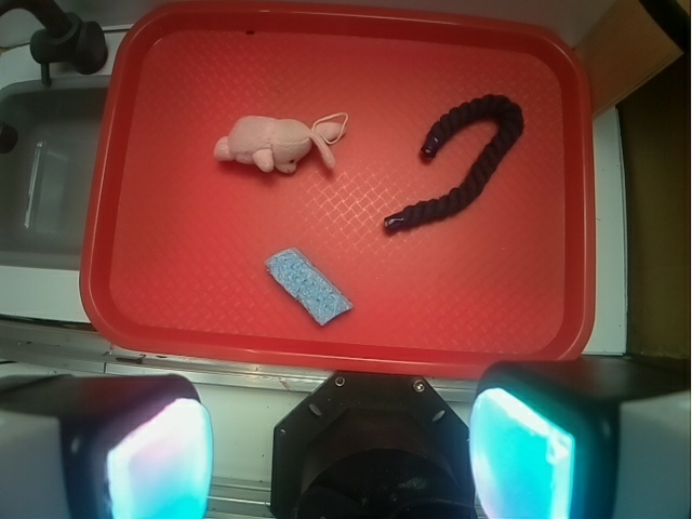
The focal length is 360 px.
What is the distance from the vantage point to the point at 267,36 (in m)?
0.313

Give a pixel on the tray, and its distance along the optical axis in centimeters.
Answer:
[583, 216], 27.8 centimeters

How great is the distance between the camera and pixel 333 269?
0.292m

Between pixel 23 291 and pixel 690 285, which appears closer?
pixel 690 285

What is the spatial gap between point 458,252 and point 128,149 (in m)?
0.301

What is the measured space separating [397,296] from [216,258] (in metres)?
0.152

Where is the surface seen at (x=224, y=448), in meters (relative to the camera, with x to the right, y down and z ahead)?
(-0.085, 0.149, 0.284)

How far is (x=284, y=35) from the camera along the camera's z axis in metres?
0.313

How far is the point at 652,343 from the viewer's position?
26.5cm

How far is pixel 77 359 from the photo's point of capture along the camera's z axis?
0.978 feet

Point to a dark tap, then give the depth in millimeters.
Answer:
(53, 38), 293 millimeters

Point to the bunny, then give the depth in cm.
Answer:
(273, 144), 26.8 cm

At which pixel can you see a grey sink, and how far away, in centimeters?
[44,172], 31.8 centimeters

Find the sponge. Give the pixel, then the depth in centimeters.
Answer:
[310,287], 27.7 centimeters

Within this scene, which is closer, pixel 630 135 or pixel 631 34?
pixel 631 34

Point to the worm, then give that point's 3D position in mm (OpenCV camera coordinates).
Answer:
[491, 158], at (135, -88, 290)

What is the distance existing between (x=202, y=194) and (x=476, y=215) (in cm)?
23.0

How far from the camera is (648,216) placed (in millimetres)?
272

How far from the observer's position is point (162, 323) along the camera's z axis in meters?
0.295

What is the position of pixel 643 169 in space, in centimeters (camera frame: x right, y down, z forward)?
(26.5, -8.1, 27.6)

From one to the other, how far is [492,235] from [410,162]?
90mm

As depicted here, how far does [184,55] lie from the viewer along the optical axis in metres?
0.315
